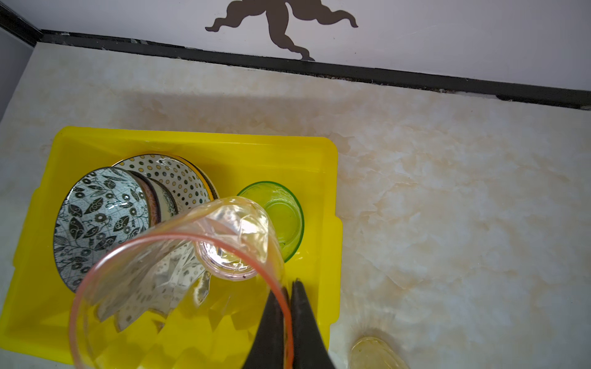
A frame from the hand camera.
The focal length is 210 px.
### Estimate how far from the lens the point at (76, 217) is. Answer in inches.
8.8 inches

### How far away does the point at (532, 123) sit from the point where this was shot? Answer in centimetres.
28.7 centimetres

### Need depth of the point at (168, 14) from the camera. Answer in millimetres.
360 millimetres

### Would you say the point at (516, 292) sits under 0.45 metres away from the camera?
yes

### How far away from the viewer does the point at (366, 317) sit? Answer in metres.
0.270 metres

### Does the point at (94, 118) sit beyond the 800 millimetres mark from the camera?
no

